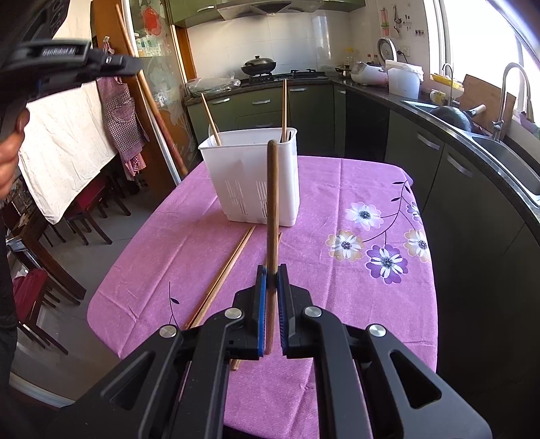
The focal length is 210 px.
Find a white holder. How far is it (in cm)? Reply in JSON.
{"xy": [253, 179], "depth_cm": 30.6}
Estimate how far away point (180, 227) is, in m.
0.41
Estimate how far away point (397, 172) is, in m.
0.44
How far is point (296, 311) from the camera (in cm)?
8.4
